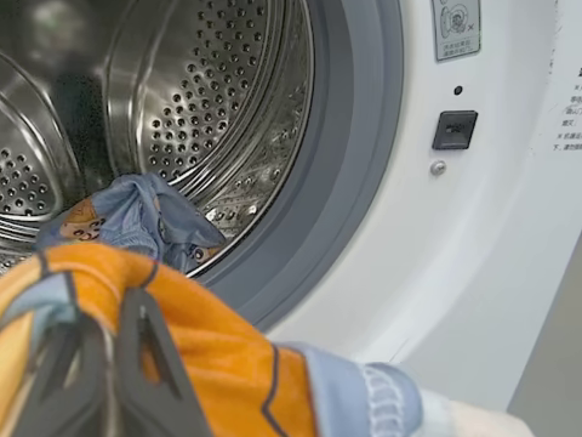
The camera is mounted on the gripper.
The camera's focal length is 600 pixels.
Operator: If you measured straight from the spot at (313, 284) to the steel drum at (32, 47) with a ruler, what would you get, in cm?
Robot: 38.8
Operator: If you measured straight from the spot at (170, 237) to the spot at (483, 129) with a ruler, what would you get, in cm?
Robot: 22.1
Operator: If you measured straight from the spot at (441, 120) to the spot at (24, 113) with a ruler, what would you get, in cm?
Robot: 45.4
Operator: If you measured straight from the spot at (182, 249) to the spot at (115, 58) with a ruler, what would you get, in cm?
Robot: 27.4
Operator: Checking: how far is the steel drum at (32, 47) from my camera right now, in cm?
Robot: 56.1
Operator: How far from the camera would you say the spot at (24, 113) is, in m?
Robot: 0.614
